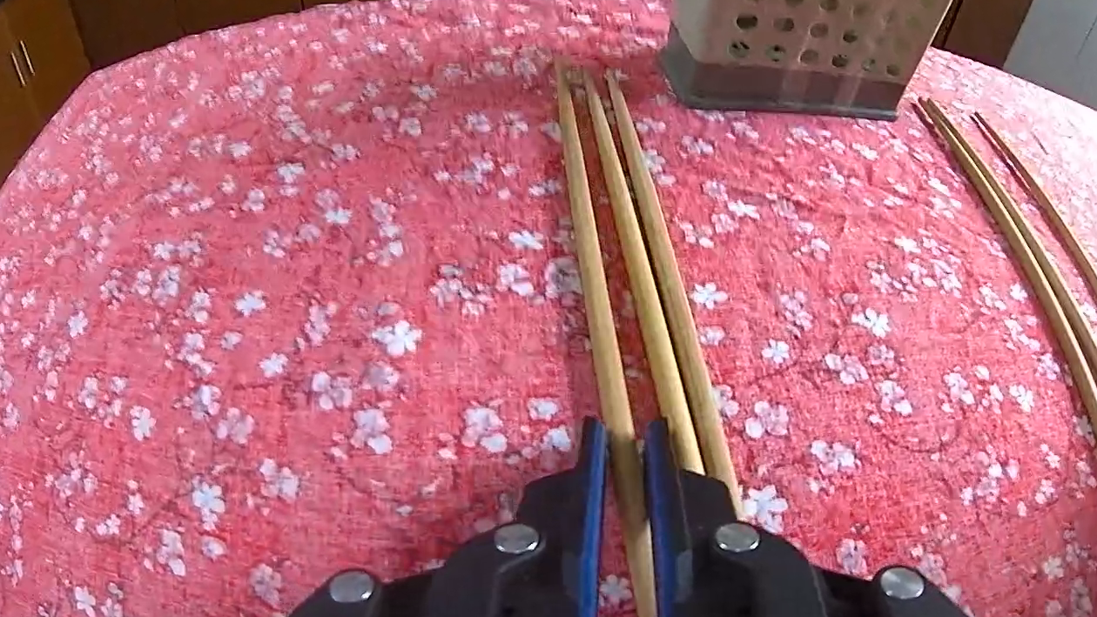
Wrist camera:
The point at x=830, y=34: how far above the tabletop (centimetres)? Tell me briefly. Its height is 4.4 centimeters.
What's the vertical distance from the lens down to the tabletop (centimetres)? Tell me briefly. The camera is at 12.5 centimeters.
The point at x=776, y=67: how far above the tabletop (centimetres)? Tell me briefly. Its height is 2.3 centimeters.
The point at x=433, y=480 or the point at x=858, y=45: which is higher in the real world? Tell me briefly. It's the point at x=858, y=45.
